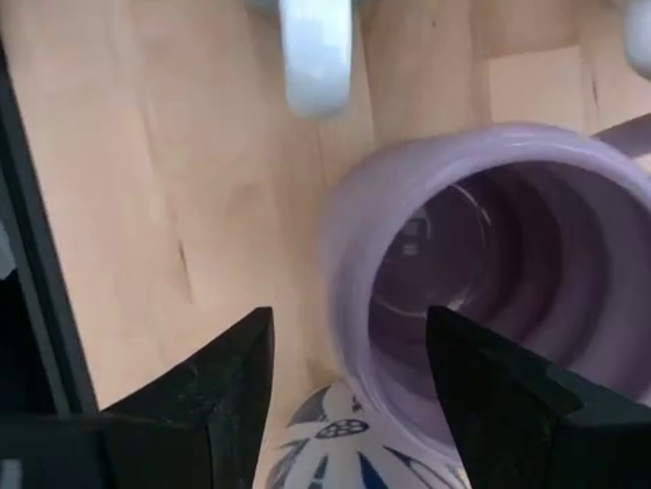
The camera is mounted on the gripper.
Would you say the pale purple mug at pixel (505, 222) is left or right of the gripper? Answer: right
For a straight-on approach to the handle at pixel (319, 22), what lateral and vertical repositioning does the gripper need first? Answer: 0.4 inches left, then 2.6 inches up
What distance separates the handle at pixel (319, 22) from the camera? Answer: about 3.5 inches
